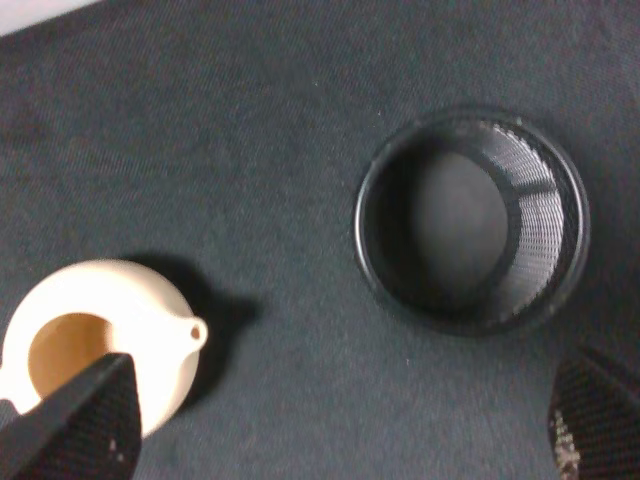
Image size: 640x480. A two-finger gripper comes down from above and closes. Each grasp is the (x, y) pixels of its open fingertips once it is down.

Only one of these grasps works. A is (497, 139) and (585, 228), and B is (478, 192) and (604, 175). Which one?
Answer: B

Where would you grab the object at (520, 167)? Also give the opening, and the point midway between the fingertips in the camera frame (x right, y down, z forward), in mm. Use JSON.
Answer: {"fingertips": [[451, 93], [455, 167]], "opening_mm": 31, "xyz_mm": [54, -48, 256]}

